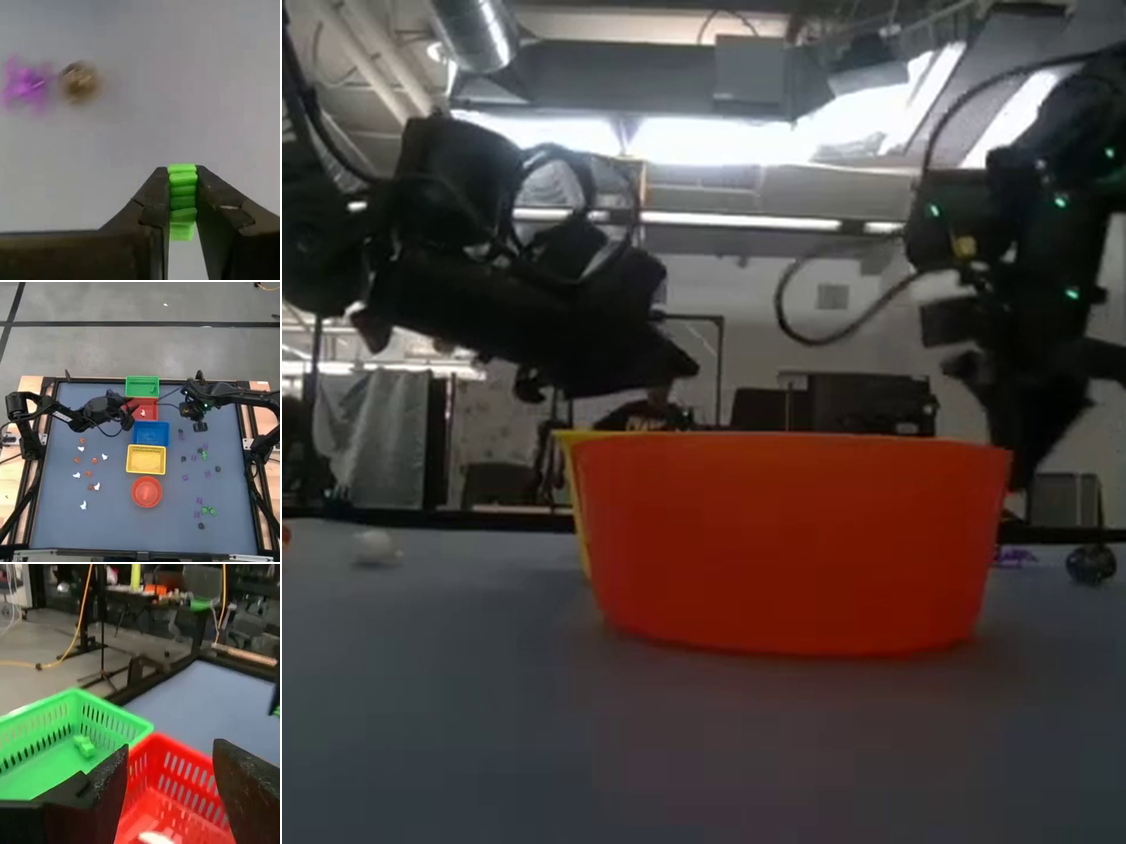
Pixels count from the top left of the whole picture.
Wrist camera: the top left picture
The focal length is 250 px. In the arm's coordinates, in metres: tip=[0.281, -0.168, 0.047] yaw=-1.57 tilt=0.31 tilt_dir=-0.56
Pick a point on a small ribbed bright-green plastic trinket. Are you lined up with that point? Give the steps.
Small ribbed bright-green plastic trinket: at (180, 201)
Going straight down, the gripper lands at: (179, 183)
Gap right in the image ≈ -0.003 m
Gap up in the image ≈ -0.003 m
Image right, in the arm's axes = (cos(yaw), sin(yaw)) = (cos(-1.57), sin(-1.57)) = (0.001, -1.000)
Image up, in the arm's axes = (-sin(yaw), cos(yaw)) = (1.000, 0.001)
Move = gap right × image right + gap up × image up = -0.003 × (0.001, -1.000) + (-0.003) × (1.000, 0.001) = (-0.003, 0.003) m
Goal = tip + move = (0.281, -0.168) + (-0.003, 0.003) = (0.278, -0.165) m
Length of the move = √((-0.003)² + 0.003²) = 0.004 m
Lined up (within 0.02 m)? 0.004 < 0.02, so yes
